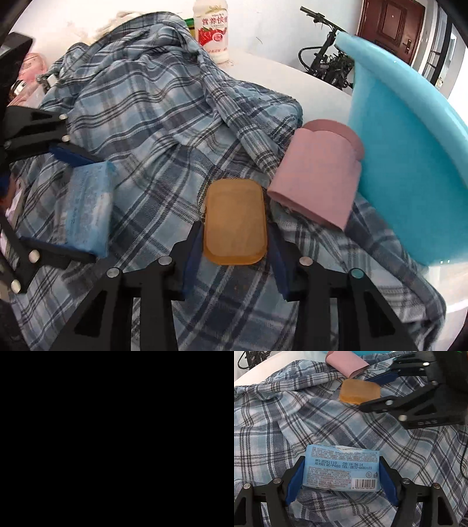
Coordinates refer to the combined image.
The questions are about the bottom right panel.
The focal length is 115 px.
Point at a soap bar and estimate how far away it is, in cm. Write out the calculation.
Pixel: (359, 392)
Edges: (340, 389), (380, 396)
Size in the image = sqrt((380 - 340)^2 + (396 - 389)^2) = 41 px
Actual size ≈ 6.0 cm
Depth = focal length * actual size / size in the image = 115 * 6.0 / 41 = 16.8 cm
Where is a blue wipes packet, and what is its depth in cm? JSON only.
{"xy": [342, 467], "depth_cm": 9.9}
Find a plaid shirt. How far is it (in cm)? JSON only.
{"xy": [254, 428], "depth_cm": 13.9}
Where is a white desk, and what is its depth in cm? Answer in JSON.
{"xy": [282, 357], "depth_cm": 26.4}
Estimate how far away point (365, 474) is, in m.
0.097
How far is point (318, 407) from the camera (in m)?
0.167
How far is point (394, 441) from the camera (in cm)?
15.4
